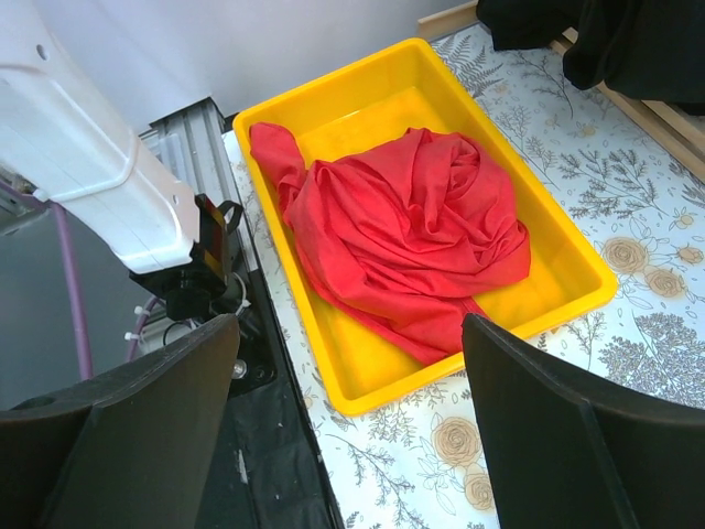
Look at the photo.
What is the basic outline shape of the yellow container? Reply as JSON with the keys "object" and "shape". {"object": "yellow container", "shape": "rectangle with rounded corners"}
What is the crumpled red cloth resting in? The crumpled red cloth is in a yellow tray.
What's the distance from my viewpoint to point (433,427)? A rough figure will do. roughly 38 centimeters
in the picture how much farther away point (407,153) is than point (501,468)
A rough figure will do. roughly 30 centimeters
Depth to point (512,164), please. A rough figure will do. roughly 40 centimeters
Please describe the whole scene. A bunched-up red cloth lies in a yellow tray on a surface covered with a floral pattern. Two dark gripper fingers reach in from the bottom of the view, and part of a white machine with a black end is on the left. Some black fabric lies over pale wooden strips at the top right.
